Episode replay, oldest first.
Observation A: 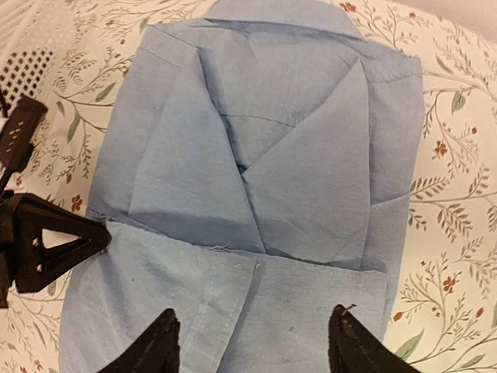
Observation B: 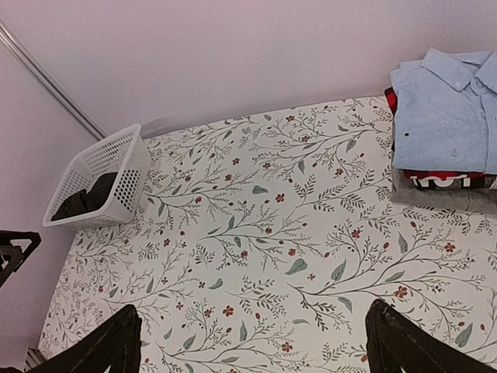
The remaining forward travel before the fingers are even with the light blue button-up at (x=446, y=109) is 21.5 centimeters.
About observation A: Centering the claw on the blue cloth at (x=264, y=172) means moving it 0.9 centimeters to the right and 1.6 centimeters up.
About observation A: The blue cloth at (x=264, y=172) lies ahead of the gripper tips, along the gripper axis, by 11.0 centimeters.
